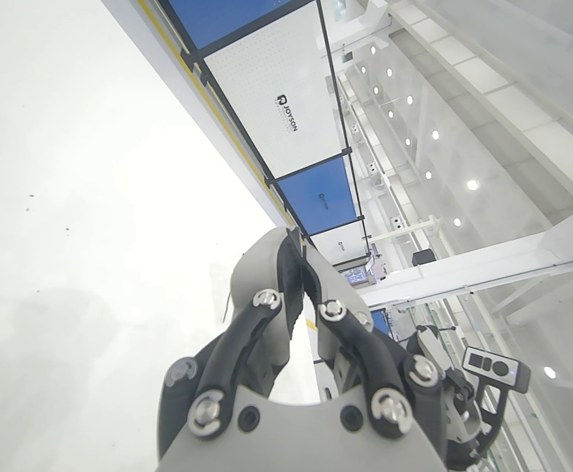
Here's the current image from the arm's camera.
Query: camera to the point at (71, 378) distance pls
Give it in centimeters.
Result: About 16.6 centimeters from the camera.
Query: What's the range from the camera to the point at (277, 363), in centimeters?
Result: About 9.7 centimeters.
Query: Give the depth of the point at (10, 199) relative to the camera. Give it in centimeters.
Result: Close to 15.8 centimeters.
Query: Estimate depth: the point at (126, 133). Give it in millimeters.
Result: Approximately 259 millimeters.
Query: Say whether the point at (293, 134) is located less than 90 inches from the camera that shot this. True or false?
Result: true
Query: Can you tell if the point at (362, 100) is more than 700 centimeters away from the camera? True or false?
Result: false
